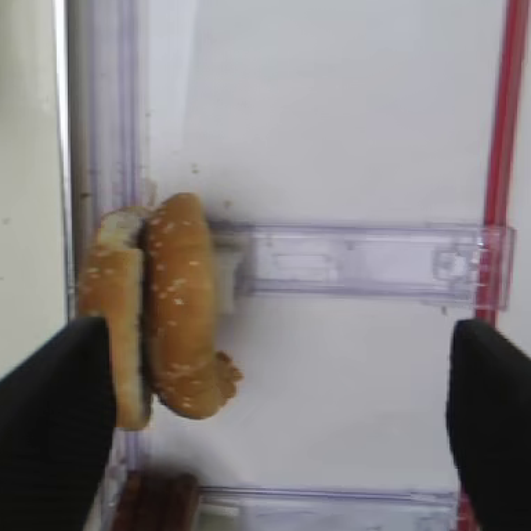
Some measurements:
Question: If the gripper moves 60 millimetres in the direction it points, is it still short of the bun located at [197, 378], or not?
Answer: yes

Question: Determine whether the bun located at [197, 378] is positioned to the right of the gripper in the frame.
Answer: no

